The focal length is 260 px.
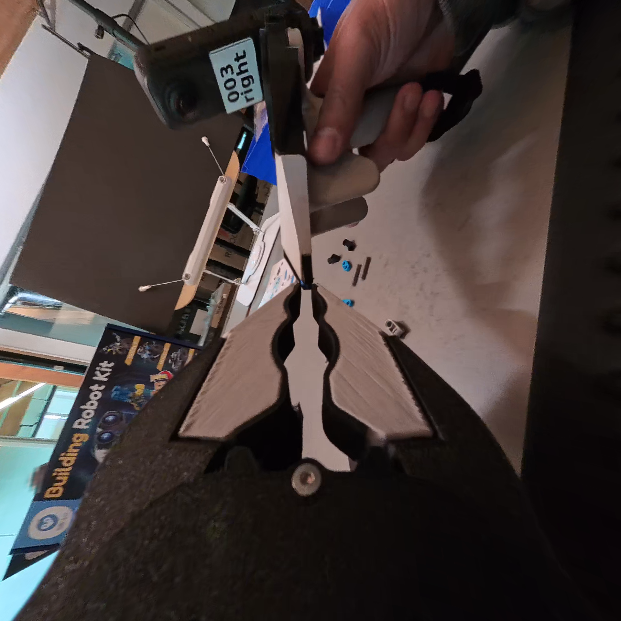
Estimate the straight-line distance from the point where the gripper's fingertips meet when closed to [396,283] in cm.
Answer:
9.0

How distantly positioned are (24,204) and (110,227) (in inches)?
150.82

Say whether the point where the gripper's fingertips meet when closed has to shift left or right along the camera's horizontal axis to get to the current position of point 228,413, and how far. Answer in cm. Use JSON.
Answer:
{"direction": "left", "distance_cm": 2.2}

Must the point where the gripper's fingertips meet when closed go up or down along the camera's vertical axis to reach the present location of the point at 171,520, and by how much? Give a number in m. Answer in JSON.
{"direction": "down", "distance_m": 0.051}

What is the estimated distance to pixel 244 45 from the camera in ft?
0.547

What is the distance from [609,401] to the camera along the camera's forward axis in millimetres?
84

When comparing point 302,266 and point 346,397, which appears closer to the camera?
point 346,397

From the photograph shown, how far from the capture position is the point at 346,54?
0.139 meters

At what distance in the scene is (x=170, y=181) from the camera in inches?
19.03

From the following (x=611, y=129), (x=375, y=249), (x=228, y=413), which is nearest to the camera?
(x=228, y=413)

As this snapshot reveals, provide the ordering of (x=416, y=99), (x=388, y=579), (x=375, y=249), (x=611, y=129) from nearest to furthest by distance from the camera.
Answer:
(x=388, y=579)
(x=611, y=129)
(x=416, y=99)
(x=375, y=249)

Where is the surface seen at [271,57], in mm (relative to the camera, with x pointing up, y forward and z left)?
(125, 128, 19)

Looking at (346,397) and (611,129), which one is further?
(611,129)

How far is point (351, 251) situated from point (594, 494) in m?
0.241

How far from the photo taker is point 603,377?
8.7 cm

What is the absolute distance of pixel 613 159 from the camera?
0.338 feet

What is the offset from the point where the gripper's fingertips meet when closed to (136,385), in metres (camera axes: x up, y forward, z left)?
(-0.139, 0.282, 0.291)

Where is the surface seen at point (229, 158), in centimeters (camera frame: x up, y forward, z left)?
(28.7, 49.4, 15.3)

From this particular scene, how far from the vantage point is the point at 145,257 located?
1.587 feet

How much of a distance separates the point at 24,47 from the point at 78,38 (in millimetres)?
595

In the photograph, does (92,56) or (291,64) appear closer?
(291,64)

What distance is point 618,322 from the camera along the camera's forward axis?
0.088 meters

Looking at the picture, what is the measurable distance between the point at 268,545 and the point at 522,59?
28.8 cm

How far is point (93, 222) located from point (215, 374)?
56.8 cm

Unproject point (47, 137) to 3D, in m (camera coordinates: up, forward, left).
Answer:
(1.983, 2.988, 3.014)

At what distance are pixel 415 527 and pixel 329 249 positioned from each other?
12.15 inches

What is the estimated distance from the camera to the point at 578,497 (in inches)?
3.30
